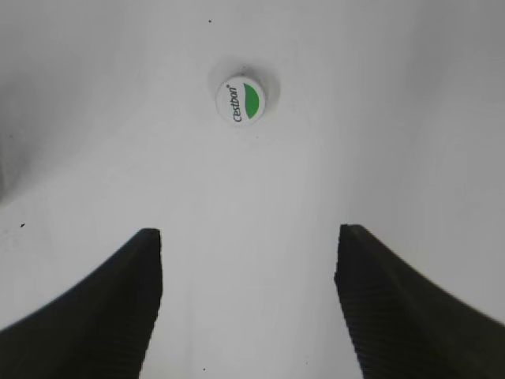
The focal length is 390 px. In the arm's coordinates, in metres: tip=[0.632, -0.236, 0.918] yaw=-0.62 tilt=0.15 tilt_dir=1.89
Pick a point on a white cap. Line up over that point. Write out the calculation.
White cap: pixel (241, 104)
Going straight down, the gripper lands at: (272, 145)
Offset right in the picture ≈ -0.019 m
Offset up in the picture ≈ 0.027 m
Picture right, in the arm's axes = (cos(yaw), sin(yaw)) = (cos(-0.62), sin(-0.62)) = (0.814, -0.581)
Picture up, in the arm's axes = (-sin(yaw), cos(yaw)) = (0.581, 0.814)
Move = offset right * picture right + offset up * picture up = -0.019 * (0.814, -0.581) + 0.027 * (0.581, 0.814) = (0.000, 0.033) m
Target = tip + move = (0.632, -0.236) + (0.000, 0.033) = (0.632, -0.203) m
Distance to move = sqrt(0.000^2 + 0.033^2) = 0.033 m
Lined up before the move (within 0.02 m)? 0.033 >= 0.02, so no
